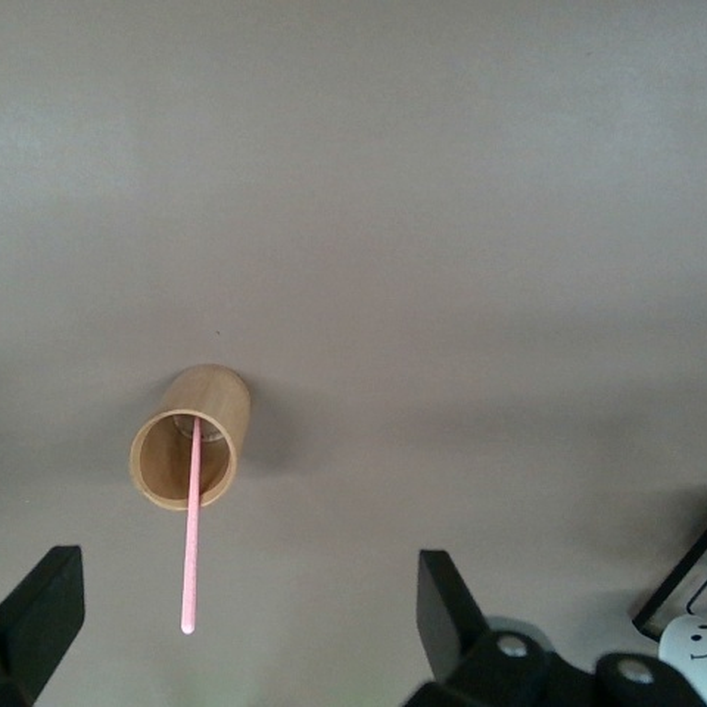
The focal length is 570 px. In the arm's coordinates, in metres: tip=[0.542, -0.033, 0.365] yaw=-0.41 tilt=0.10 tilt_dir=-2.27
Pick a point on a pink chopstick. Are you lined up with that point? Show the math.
Pink chopstick: at (190, 578)
Where the gripper would land: (289, 335)
Error right in the picture ≈ -0.065 m
Error up in the picture ≈ -0.136 m
Picture right, in the arm's axes = (cos(yaw), sin(yaw)) = (cos(-0.41), sin(-0.41)) = (0.917, -0.399)
Picture up, in the arm's axes = (-sin(yaw), cos(yaw)) = (0.399, 0.917)
Move = error right · picture right + error up · picture up = -0.065 · (0.917, -0.399) + (-0.136) · (0.399, 0.917) = (-0.114, -0.099) m
Goal = tip + move = (0.542, -0.033) + (-0.114, -0.099) = (0.428, -0.132) m
Length of the move = √((-0.114)² + (-0.099)²) = 0.151 m
Lined up (within 0.02 m)? 0.151 ≥ 0.02, so no
